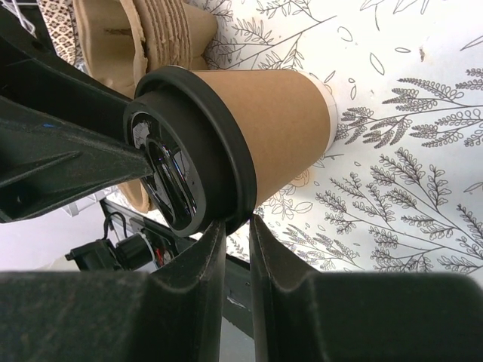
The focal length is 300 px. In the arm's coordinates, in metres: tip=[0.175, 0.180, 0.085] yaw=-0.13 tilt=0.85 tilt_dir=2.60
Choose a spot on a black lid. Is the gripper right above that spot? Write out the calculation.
Black lid: at (178, 121)
Going straight down, the gripper lands at: (332, 165)
Gap right in the picture ≈ -0.016 m
Gap up in the picture ≈ 0.054 m
Picture right, in the arm's axes = (cos(yaw), sin(yaw)) = (cos(-0.13), sin(-0.13)) = (0.992, -0.130)
Picture up, in the arm's axes = (-sin(yaw), cos(yaw)) = (0.130, 0.992)
Move = gap right · picture right + gap up · picture up = -0.016 · (0.992, -0.130) + 0.054 · (0.130, 0.992) = (-0.009, 0.056) m
New position = tip + move = (0.175, 0.180) + (-0.009, 0.056) = (0.166, 0.236) m
Length of the move = √((-0.009)² + 0.056²) = 0.057 m
Lined up (within 0.02 m)? 0.057 ≥ 0.02, so no
